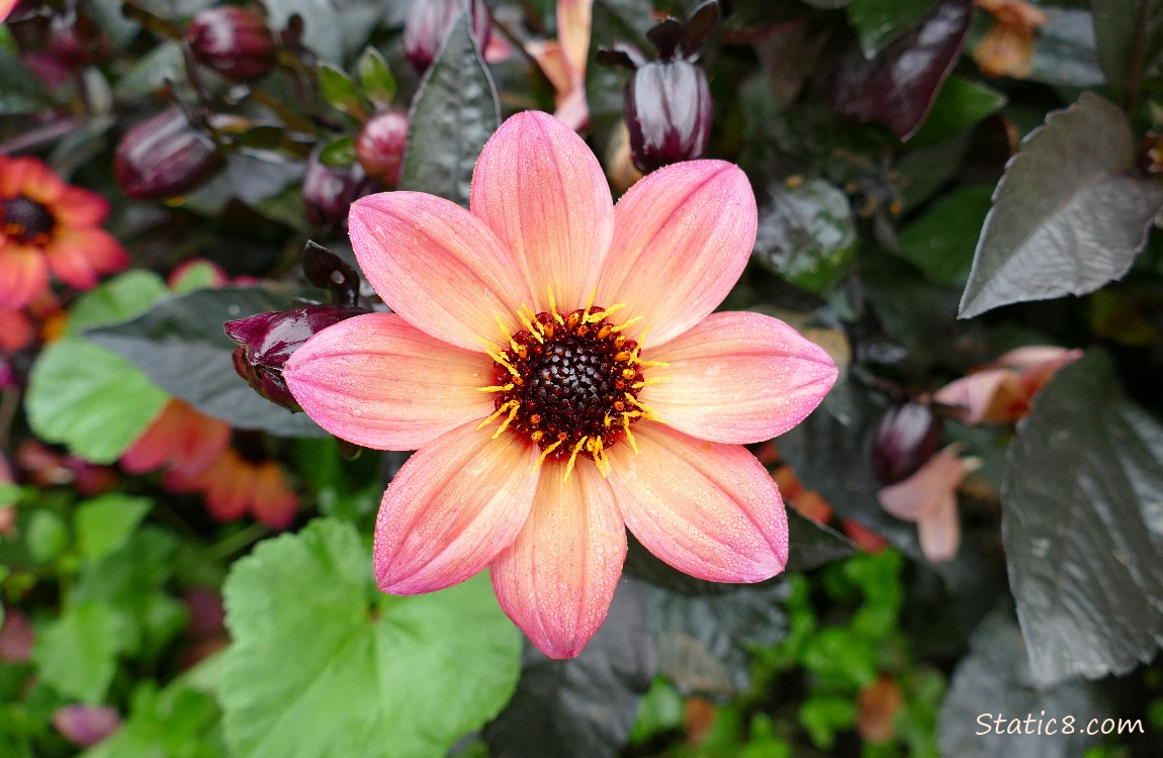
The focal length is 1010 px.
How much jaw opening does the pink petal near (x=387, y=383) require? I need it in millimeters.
20 mm
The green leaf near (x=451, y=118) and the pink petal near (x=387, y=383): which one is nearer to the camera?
the pink petal
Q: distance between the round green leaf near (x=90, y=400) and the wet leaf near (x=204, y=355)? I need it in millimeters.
59 mm
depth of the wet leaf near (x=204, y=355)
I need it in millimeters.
202 mm
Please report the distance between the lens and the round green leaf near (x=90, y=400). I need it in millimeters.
242 mm
